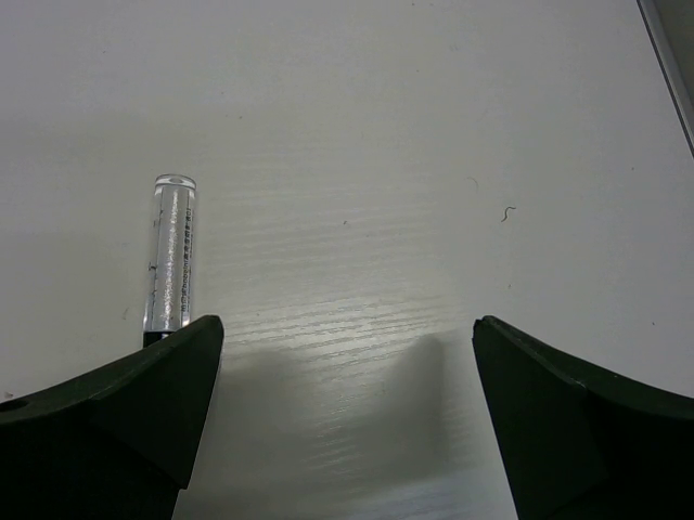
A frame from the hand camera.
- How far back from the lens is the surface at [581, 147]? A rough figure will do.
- 211 mm
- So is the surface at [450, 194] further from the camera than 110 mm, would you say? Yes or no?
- Yes
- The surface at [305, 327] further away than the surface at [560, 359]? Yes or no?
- Yes
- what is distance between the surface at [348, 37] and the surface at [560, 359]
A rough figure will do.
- 168 mm
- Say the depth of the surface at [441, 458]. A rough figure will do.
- 158 mm
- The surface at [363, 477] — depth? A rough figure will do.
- 150 mm
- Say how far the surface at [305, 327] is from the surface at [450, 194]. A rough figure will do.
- 86 mm
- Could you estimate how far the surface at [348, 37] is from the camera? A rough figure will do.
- 197 mm
